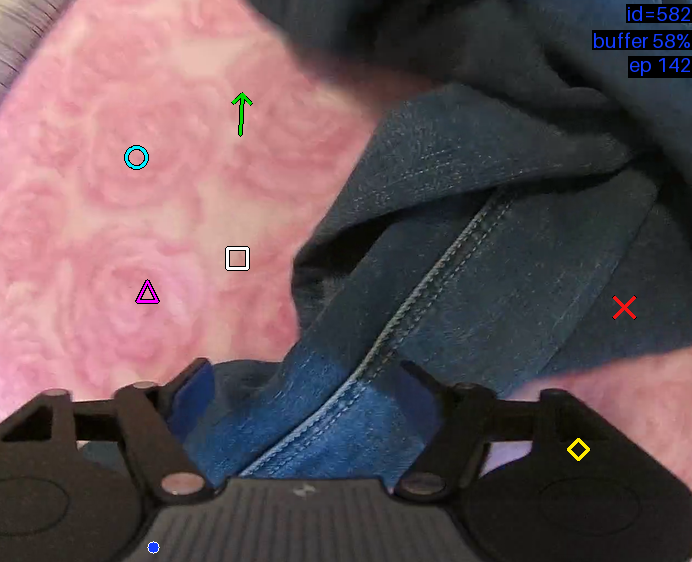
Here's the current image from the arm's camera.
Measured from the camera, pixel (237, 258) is 22.3cm away.
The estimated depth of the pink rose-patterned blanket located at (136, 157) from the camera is 26.2cm.
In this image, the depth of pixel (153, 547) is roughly 4.2cm.
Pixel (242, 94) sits 24.9cm from the camera.
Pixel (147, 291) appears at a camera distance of 23.2cm.
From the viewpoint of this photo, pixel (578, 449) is 6.5cm away.
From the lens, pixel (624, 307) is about 16.6cm away.
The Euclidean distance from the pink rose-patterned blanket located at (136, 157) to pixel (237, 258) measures 12.7cm.
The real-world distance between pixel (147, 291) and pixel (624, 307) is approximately 26.6cm.
